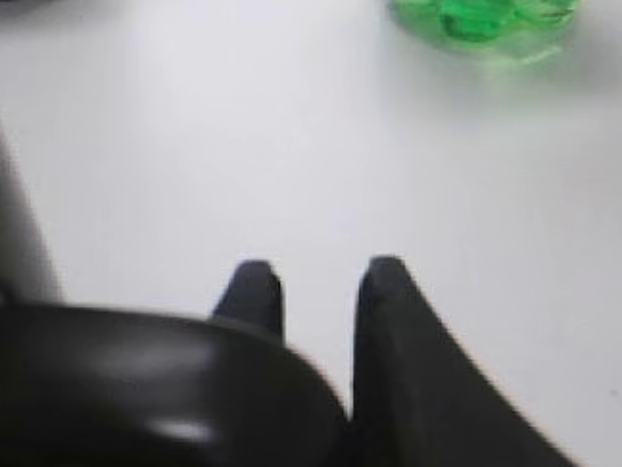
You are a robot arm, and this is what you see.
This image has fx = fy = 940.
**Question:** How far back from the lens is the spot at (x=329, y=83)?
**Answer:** Roughly 0.247 metres

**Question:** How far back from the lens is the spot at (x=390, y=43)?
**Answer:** Roughly 0.262 metres

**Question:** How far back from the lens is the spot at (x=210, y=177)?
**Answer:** Roughly 0.221 metres

